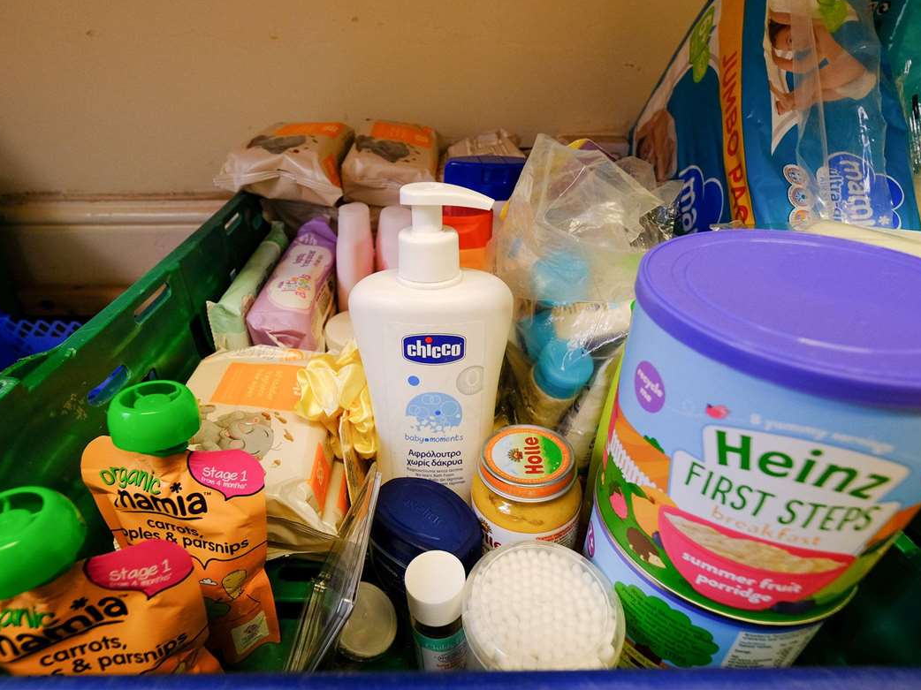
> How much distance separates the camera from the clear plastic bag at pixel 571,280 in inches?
12.6
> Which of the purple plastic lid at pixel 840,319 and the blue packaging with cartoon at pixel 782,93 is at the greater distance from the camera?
blue packaging with cartoon
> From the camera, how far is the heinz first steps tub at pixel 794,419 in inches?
7.2
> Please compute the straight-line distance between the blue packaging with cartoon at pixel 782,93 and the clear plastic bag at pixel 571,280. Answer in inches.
5.8
